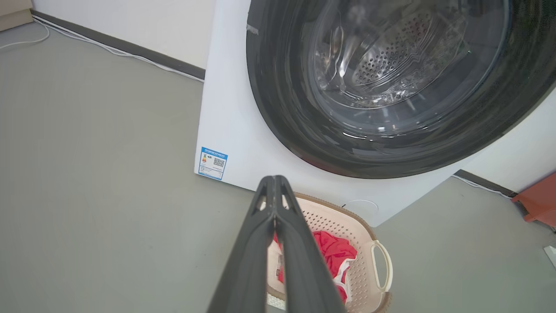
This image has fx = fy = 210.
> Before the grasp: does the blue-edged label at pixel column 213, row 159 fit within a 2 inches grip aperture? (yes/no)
no
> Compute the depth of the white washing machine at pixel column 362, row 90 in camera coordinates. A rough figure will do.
18 inches
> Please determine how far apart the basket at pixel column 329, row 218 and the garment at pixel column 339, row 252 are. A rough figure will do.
4 inches
